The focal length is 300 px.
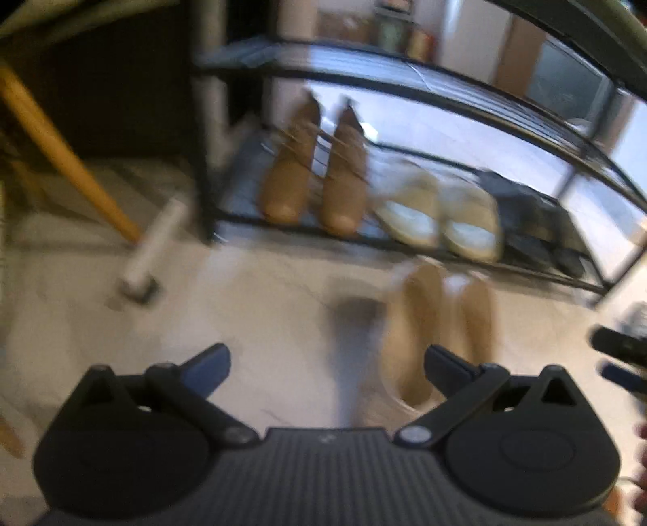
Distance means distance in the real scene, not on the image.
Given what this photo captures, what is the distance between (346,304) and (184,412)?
332 millimetres

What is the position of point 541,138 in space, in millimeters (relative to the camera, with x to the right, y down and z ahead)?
(247, -156, 249)

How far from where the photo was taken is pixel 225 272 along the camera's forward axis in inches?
15.87

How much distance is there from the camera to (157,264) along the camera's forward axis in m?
0.394

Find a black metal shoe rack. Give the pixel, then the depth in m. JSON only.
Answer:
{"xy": [404, 87], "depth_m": 0.239}

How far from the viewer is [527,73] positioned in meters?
1.655

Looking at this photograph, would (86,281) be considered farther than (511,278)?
No

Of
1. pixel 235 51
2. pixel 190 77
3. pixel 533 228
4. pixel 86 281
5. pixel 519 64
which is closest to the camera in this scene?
pixel 190 77

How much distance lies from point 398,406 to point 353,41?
276.2 cm

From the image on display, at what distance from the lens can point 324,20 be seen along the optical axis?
1.865 metres

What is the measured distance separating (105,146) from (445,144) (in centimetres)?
92.1

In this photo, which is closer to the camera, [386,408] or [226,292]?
[386,408]

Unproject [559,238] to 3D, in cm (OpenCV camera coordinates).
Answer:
(43.3, -6.8, 42.6)

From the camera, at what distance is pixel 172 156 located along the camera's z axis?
59.0 centimetres

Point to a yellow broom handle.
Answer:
(65, 162)

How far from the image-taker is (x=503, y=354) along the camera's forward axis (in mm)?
365

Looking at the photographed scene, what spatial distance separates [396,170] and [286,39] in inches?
13.11

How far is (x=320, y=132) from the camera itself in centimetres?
39.9

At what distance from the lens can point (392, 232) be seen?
0.402 m
